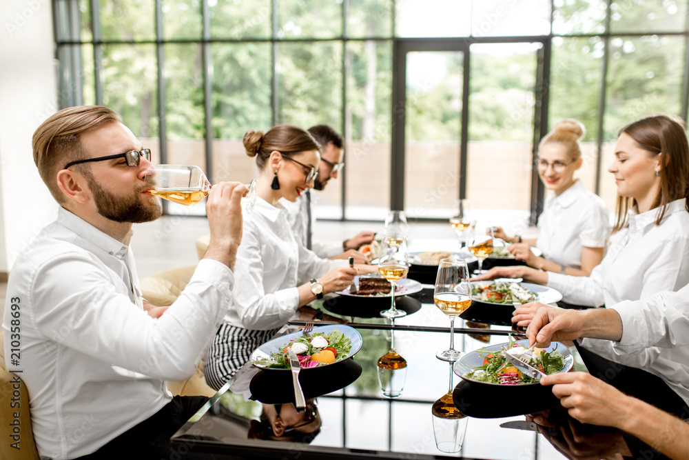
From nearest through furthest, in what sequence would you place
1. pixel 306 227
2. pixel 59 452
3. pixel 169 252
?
pixel 59 452 → pixel 306 227 → pixel 169 252

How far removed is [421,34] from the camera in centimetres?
782

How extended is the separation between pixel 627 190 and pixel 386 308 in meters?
1.13

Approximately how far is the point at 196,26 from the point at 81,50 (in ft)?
6.47

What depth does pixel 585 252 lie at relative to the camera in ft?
9.80

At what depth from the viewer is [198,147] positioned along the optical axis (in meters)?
8.74

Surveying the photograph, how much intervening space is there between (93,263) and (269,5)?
751 cm

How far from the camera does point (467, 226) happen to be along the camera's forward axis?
2.90m

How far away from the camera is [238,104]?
27.7 ft

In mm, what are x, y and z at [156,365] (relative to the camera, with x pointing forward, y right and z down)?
(1166, -400, 288)

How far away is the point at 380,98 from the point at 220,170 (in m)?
2.77

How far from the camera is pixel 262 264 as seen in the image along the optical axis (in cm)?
209

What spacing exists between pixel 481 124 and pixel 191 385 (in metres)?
6.83

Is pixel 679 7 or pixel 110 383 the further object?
pixel 679 7

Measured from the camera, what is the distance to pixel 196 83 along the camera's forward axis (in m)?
8.45

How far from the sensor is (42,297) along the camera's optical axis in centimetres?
117

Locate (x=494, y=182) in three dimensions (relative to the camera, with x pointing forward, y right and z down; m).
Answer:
(8.30, 2.26, -0.72)

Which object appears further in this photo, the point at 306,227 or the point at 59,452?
the point at 306,227

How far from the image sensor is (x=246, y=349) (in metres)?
2.03

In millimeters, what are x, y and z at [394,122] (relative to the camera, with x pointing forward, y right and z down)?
(8148, 741, -1595)

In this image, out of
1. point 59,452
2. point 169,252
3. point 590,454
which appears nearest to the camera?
point 590,454

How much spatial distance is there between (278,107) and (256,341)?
6719 millimetres

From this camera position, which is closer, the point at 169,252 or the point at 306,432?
the point at 306,432
